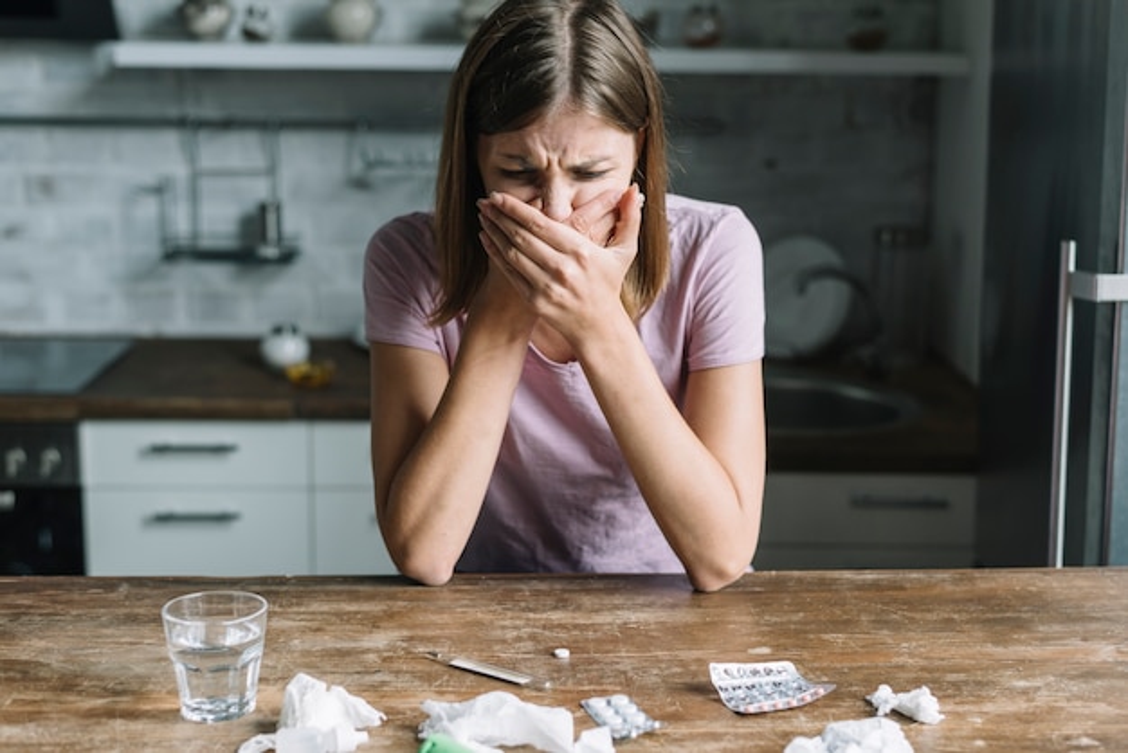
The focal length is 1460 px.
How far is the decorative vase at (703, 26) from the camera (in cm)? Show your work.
Edge pixels: (703, 5), (703, 47)
Actual size: about 9.4 cm
Size in the image = 47 - 5 = 42 px
Depth = focal length * actual size / size in the image = 1460 * 9.4 / 42 = 326.8 cm
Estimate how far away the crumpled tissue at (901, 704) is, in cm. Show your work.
Edge pixels: (865, 698), (942, 713)
Actual size: about 6.5 cm
Size in the image = sqrt((942 - 865)^2 + (713 - 698)^2) = 78 px
Depth = focal length * actual size / size in the image = 1460 * 6.5 / 78 = 121.7 cm
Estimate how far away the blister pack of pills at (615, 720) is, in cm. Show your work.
Edge pixels: (580, 703), (660, 726)
Actual size: about 6.6 cm
Size in the image = sqrt((660 - 580)^2 + (726 - 703)^2) = 83 px
Depth = focal length * actual size / size in the image = 1460 * 6.6 / 83 = 116.1 cm
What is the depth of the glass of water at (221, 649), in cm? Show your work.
Edge pixels: (213, 590), (213, 723)
Actual size: about 10.9 cm
Size in the image = 723 - 590 = 133 px
Depth = focal length * actual size / size in the image = 1460 * 10.9 / 133 = 119.7 cm
